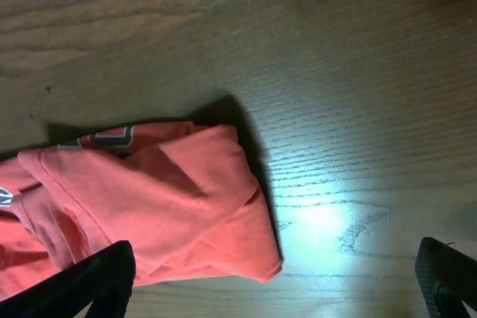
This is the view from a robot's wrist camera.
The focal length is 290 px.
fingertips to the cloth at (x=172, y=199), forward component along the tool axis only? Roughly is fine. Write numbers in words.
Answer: twelve centimetres
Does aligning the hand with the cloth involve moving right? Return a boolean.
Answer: false
